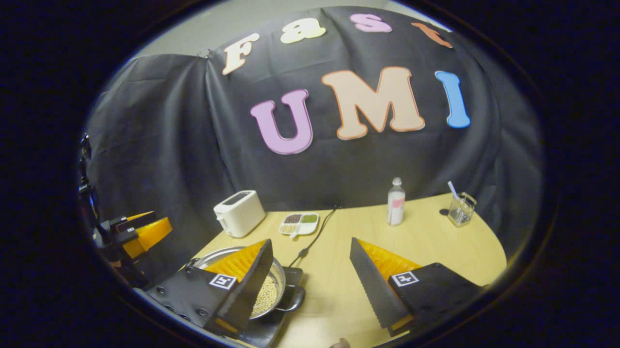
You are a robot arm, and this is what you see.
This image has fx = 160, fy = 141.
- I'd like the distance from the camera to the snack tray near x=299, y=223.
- 23.6 inches.
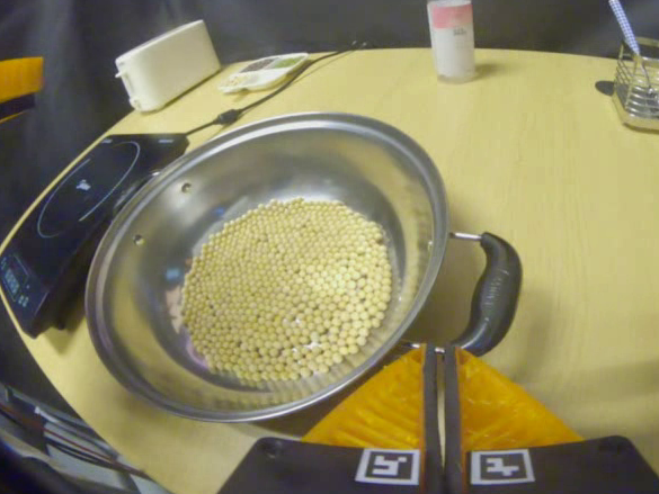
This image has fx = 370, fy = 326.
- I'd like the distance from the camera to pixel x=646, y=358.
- 6.1 inches.
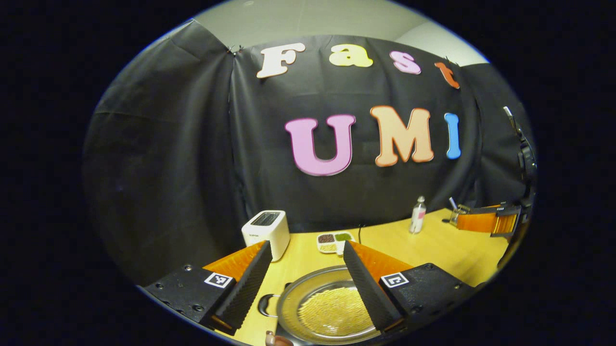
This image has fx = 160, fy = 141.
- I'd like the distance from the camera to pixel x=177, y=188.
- 15.2 inches.
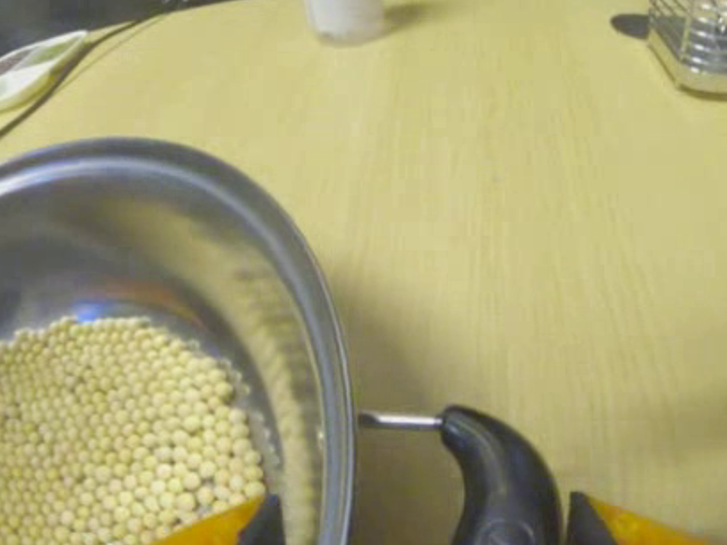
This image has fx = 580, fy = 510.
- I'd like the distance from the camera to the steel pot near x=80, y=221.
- 8.4 inches.
